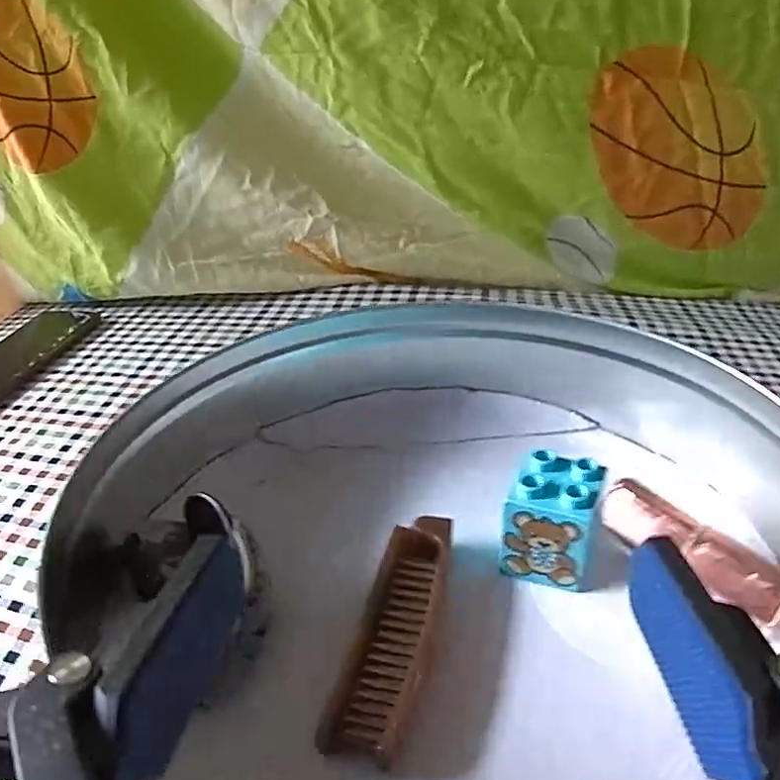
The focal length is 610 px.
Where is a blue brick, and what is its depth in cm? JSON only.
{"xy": [551, 506], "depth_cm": 19.8}
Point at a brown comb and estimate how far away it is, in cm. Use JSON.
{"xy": [370, 703], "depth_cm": 16.0}
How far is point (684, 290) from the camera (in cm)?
48.1
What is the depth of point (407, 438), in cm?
29.5
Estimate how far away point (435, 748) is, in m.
0.16
